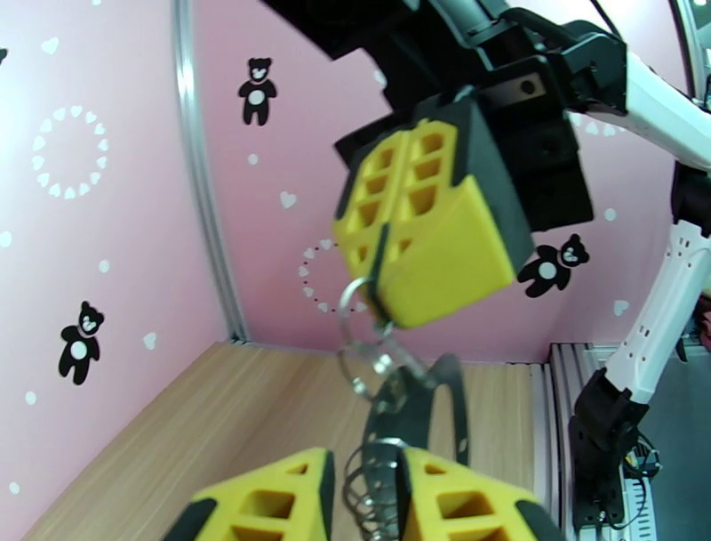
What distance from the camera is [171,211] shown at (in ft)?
2.373

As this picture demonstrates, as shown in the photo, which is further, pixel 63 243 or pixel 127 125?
pixel 127 125

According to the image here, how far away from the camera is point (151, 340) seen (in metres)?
0.663

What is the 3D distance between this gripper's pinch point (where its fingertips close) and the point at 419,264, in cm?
5.3

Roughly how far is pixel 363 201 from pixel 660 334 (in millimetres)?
371

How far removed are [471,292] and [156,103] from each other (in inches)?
32.46

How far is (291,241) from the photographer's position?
0.768m

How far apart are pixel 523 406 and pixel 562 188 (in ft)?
1.582

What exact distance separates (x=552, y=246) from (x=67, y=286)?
857mm

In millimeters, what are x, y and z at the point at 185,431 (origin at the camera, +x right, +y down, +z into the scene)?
(-310, 266, 548)

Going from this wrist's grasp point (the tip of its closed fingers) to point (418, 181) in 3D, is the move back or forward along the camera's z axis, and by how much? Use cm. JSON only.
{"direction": "forward", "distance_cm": 2.1}

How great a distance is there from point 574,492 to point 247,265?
0.781 meters

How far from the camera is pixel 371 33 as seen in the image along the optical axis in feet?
0.365

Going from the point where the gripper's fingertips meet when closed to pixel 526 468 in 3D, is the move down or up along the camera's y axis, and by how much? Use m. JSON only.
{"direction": "down", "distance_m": 0.201}

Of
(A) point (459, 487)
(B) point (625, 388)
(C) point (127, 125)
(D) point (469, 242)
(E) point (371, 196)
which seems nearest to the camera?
(A) point (459, 487)

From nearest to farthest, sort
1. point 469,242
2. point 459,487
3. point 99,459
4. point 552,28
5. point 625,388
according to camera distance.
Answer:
point 459,487, point 469,242, point 552,28, point 625,388, point 99,459

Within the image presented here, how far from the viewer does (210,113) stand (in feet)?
2.345

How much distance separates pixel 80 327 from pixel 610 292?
970mm

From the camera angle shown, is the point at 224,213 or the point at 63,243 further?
the point at 224,213

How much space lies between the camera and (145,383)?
2.078ft

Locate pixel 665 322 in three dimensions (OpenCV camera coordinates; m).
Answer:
(0.320, 0.047, 0.289)

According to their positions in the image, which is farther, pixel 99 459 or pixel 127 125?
pixel 127 125

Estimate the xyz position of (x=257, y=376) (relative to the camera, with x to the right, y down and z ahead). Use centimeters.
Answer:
(-20.8, 19.2, 69.1)

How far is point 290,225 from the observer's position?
2.477 ft

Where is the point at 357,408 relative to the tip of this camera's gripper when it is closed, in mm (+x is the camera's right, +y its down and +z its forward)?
(-12, 162, 488)

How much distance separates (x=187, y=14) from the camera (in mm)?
619

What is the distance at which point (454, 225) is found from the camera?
0.302 feet
